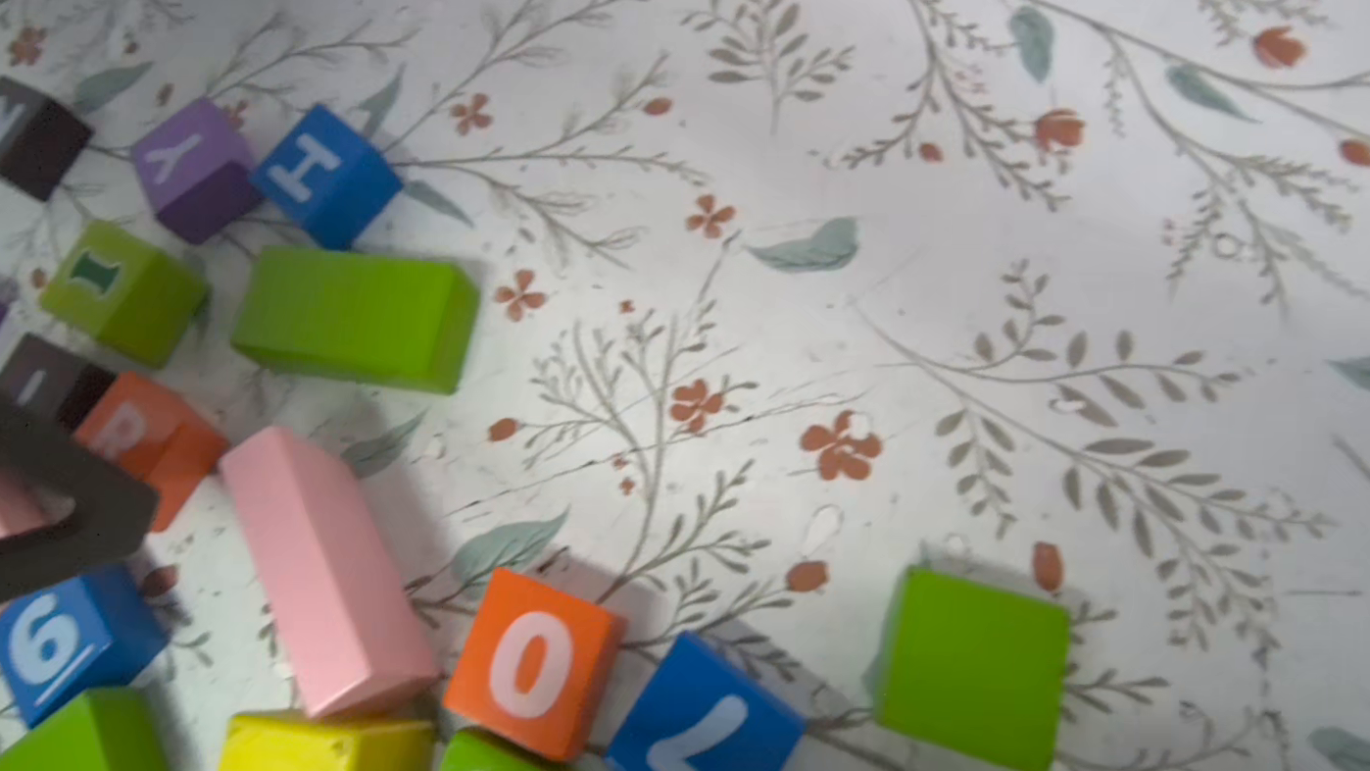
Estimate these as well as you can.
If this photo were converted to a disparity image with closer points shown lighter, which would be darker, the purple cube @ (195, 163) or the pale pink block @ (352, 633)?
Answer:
The purple cube.
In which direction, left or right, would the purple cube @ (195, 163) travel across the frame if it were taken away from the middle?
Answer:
Left.
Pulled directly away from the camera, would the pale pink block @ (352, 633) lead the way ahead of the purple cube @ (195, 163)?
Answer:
No.
